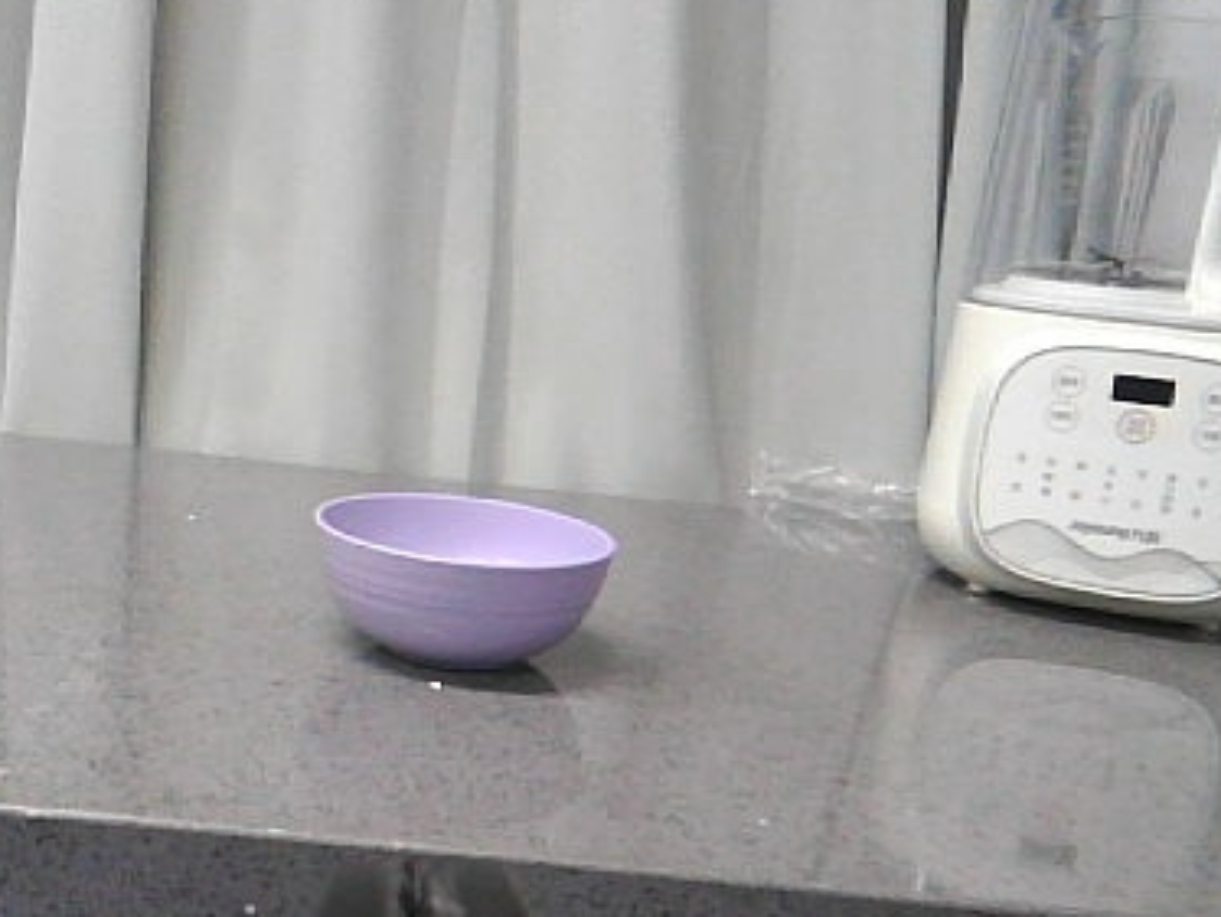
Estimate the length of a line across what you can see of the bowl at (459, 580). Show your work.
Physical span ≈ 11.7 cm
Edges: (328, 580), (602, 580)
Apparent span = 602 - 328 = 274 px
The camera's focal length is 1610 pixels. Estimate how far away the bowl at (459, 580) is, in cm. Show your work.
Distance = focal length × physical span / apparent span = 1610 × 11.7 / 274 = 68.7 cm
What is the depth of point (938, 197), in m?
1.10
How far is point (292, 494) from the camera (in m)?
1.03
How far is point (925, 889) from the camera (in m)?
0.53
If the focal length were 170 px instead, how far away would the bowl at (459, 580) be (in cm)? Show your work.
Distance = focal length × physical span / apparent span = 170 × 11.7 / 274 = 7.3 cm
